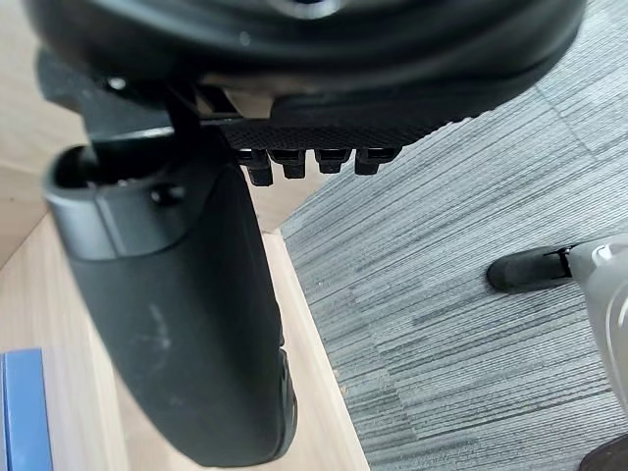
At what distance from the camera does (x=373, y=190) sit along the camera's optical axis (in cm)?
66.8

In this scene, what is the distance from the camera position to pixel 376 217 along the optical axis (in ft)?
2.157

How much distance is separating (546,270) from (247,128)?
1.846 ft

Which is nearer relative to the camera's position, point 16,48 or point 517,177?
point 16,48

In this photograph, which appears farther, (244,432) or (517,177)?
(517,177)

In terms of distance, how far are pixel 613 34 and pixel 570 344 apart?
0.526 meters

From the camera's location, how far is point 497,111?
56.4 cm

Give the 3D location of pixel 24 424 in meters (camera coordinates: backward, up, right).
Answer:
(-0.321, -0.208, -0.330)

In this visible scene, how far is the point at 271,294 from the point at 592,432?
0.627m

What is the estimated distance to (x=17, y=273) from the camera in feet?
1.263

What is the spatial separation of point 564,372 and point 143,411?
2.009ft

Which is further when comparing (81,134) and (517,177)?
(517,177)

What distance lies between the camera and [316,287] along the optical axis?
0.711m

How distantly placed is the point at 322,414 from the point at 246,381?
629mm

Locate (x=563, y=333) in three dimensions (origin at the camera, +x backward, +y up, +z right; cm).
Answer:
(-47.5, -15.2, 39.3)

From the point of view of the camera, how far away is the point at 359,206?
0.680 metres

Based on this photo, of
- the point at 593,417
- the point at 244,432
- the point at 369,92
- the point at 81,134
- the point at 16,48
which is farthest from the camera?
the point at 593,417

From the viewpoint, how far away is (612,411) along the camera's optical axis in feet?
1.417

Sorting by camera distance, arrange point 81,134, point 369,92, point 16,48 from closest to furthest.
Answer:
1. point 369,92
2. point 16,48
3. point 81,134

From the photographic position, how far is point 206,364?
2.52 inches

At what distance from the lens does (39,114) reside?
0.302m

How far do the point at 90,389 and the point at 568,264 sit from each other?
639 mm

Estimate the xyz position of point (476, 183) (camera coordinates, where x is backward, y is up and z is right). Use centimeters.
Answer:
(-56.5, 10.4, 29.9)
